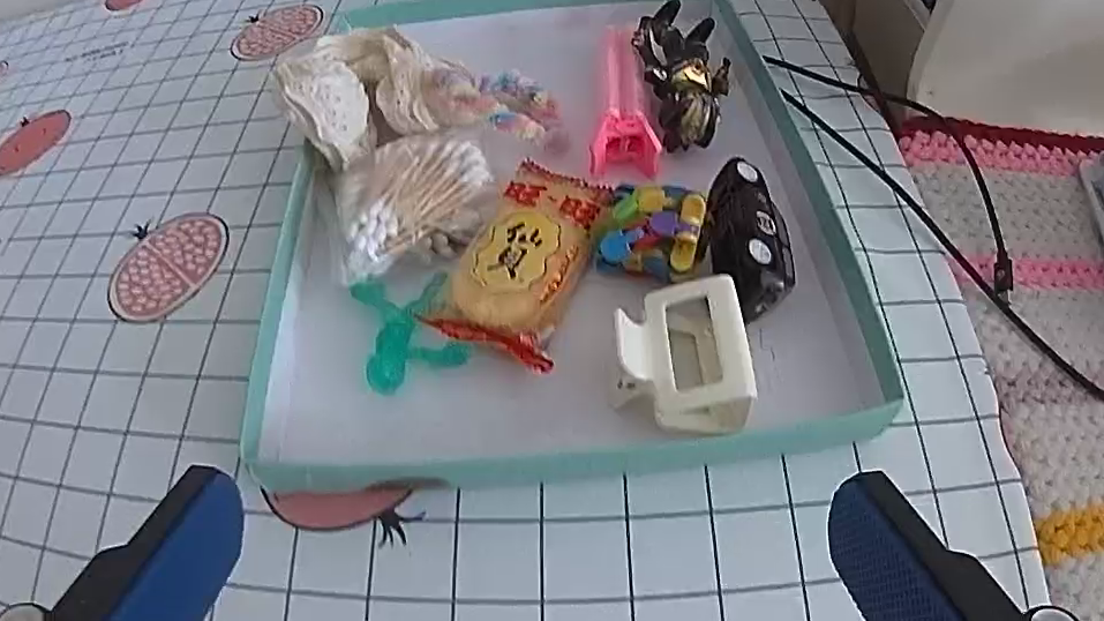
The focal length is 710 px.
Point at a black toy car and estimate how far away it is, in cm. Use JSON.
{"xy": [744, 229], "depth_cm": 26.8}
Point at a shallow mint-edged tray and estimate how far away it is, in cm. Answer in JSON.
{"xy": [488, 421], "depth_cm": 25.7}
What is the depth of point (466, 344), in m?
0.254
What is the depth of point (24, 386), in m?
0.278
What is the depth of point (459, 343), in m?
0.254
